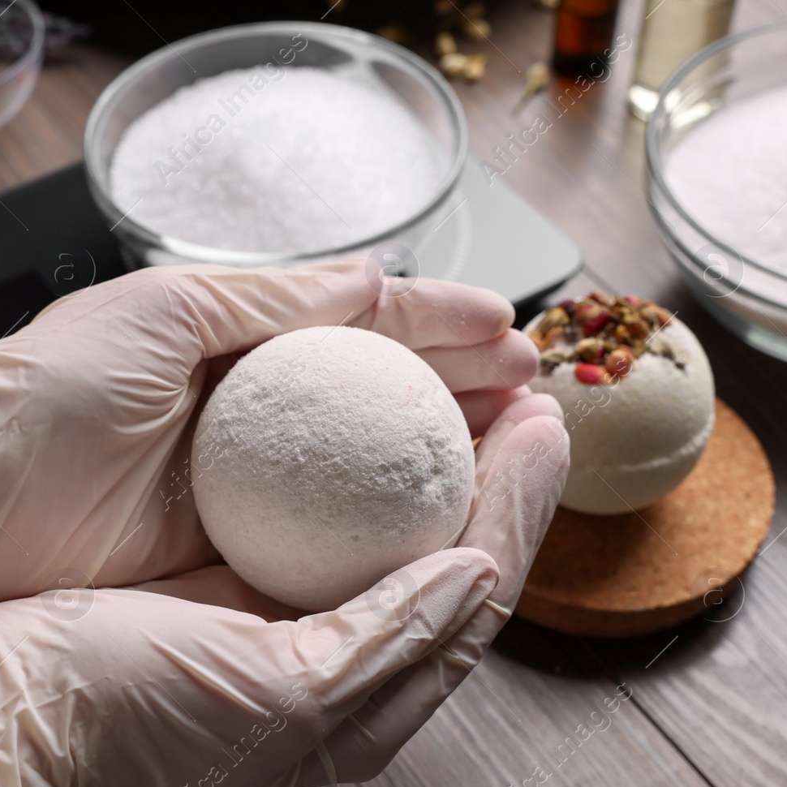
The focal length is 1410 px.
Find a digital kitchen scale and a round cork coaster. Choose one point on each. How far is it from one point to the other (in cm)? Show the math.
Digital kitchen scale: pixel (80, 252), depth: about 47.6 cm
Round cork coaster: pixel (658, 548), depth: about 39.6 cm
Gap in the image plane: about 19.5 cm
Depth gap = 47.6 - 39.6 = 8.0 cm
Total distance = sqrt(gap in the image plane^2 + depth gap^2) = sqrt(19.5^2 + 8.0^2) = 21.1 cm
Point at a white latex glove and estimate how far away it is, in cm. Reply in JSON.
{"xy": [63, 432], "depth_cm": 36.7}
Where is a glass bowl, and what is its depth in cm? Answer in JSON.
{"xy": [282, 52], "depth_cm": 49.5}
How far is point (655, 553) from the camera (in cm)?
39.5
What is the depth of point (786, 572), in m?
0.40
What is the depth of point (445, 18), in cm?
56.2
